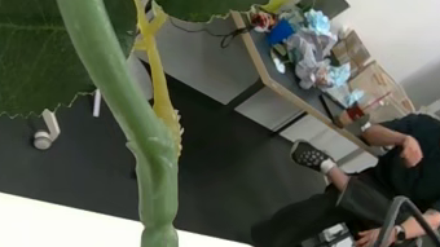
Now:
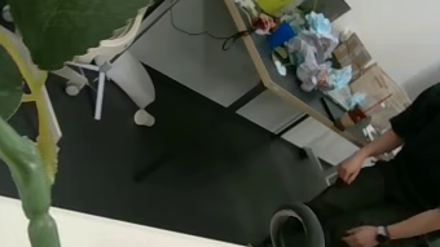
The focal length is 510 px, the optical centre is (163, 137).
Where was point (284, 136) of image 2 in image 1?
[282, 133]
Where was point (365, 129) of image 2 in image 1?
[363, 127]
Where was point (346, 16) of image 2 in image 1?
[345, 13]
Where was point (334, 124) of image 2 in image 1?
[333, 122]
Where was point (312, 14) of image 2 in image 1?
[311, 12]
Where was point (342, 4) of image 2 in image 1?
[341, 2]
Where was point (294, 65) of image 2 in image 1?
[293, 62]
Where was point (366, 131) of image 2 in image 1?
[365, 128]
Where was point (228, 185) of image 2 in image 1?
[226, 183]
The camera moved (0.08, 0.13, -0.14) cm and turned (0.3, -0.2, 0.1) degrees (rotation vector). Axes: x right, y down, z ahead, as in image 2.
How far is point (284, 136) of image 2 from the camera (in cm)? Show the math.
Match in image 1: (282, 133)
Lens distortion: small
Without the rotation = (282, 133) rotated by (-0.3, 0.2, -0.1) degrees = (284, 135)
Disparity in y = 135 − 136 = -1 px, too small to triangulate
Estimated depth ≈ 380.4 cm
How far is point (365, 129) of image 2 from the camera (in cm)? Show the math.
Match in image 1: (363, 127)
Lens distortion: small
Without the rotation = (363, 127) rotated by (-0.3, 0.2, -0.1) degrees = (365, 129)
Disparity in x = 365 − 365 = 0 px, too small to triangulate
Estimated depth ≈ 254.0 cm
